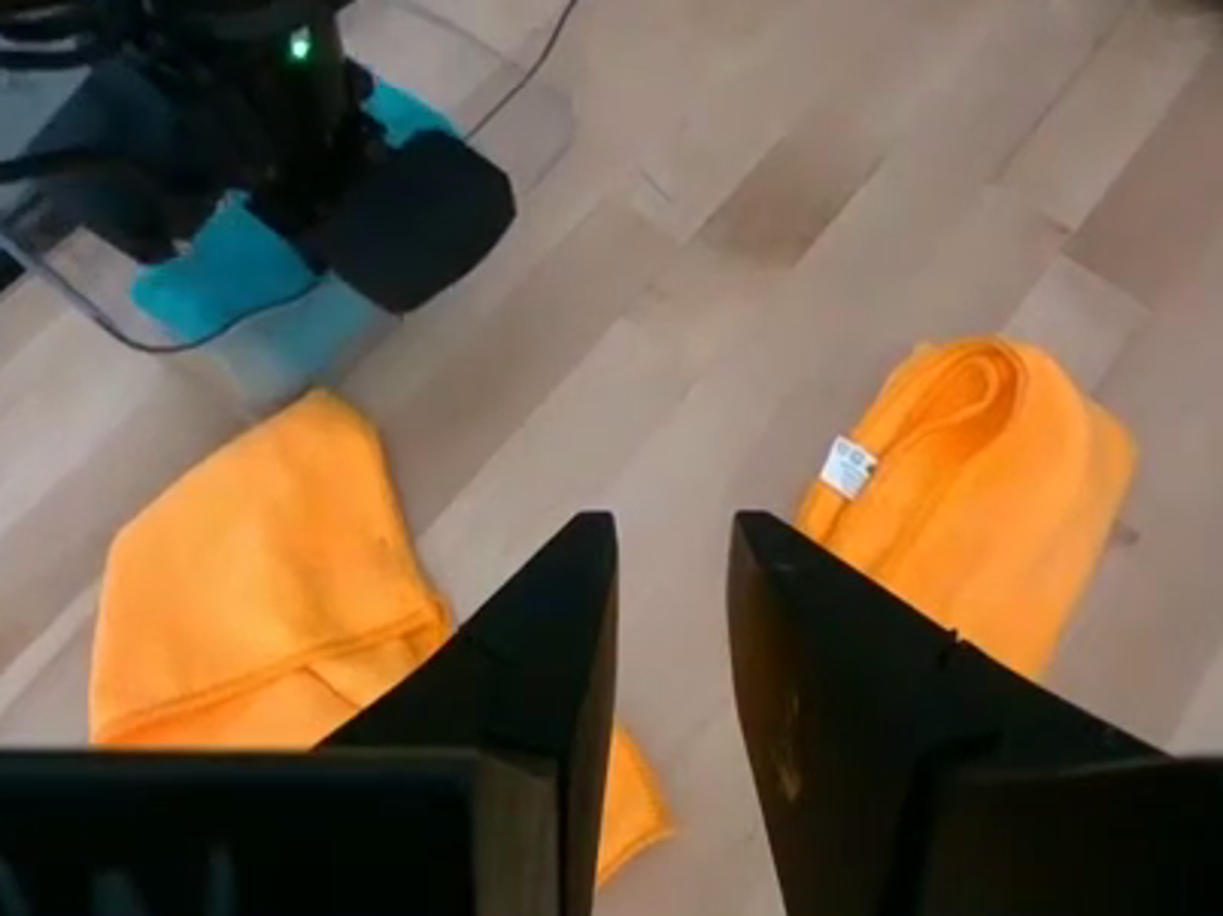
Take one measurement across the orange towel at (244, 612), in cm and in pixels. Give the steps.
Physical span ≈ 13.7 cm
Opposite edges: (92, 722), (395, 505)
Span in the image = √((395 - 92)² + (722 - 505)²) = 373 px
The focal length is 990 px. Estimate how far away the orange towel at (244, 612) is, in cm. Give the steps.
Depth = focal length · physical span / span in the image = 990 · 13.7 / 373 = 36.4 cm
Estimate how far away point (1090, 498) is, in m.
0.386
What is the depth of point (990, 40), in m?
0.512
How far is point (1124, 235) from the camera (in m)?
0.465
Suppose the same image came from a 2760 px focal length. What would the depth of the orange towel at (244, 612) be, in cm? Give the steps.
Depth = focal length · physical span / span in the image = 2760 · 13.7 / 373 = 101.4 cm
